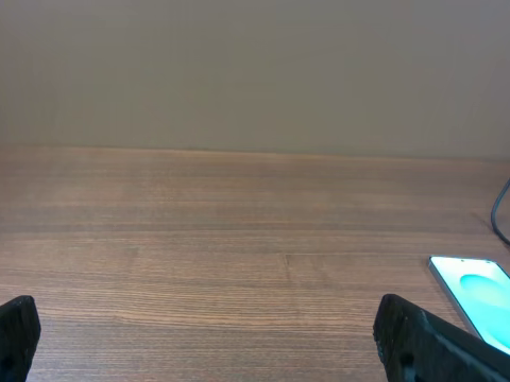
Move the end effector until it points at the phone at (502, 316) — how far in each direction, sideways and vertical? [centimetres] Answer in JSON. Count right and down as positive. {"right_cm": 26.8, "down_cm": 16.7}
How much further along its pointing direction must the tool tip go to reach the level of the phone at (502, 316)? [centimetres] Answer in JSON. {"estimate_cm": 15.9}
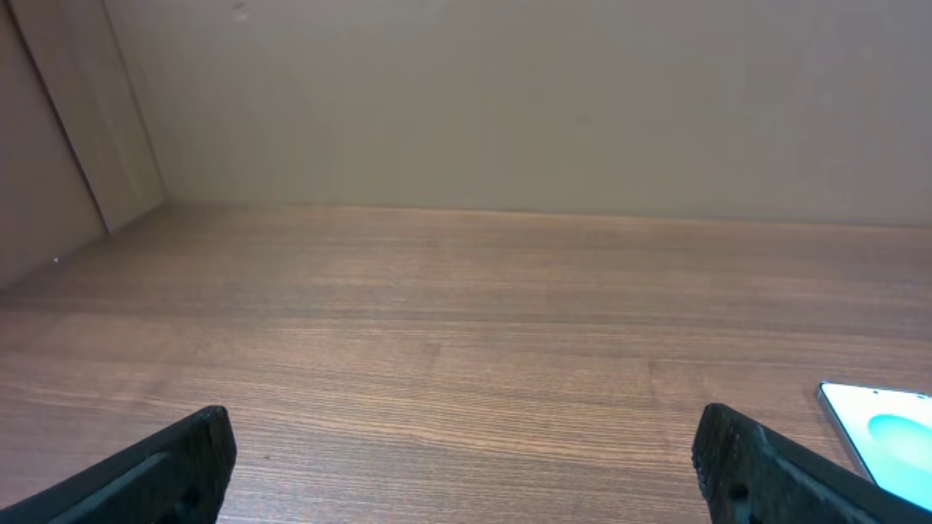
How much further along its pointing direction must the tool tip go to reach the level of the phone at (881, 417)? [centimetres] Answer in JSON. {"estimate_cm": 16.3}
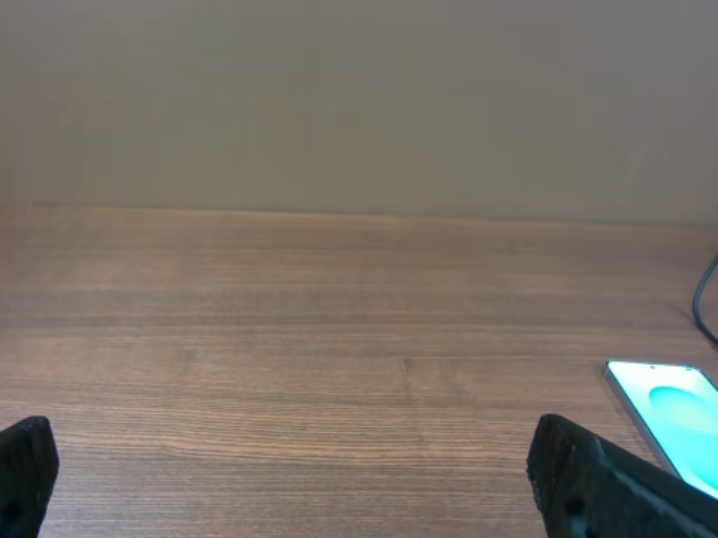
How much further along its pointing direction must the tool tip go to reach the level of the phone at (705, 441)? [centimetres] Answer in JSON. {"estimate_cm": 16.3}
